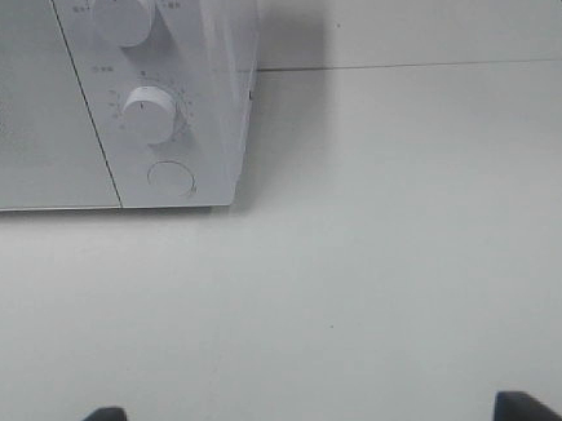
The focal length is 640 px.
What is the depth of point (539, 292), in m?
0.466
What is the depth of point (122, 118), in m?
0.460
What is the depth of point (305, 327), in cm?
45.4
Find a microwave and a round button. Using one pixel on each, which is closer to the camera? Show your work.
Microwave: at (39, 98), depth ≈ 44.9 cm
Round button: at (123, 10), depth ≈ 39.1 cm
Compare the depths: 39.1 < 44.9
Closer: round button
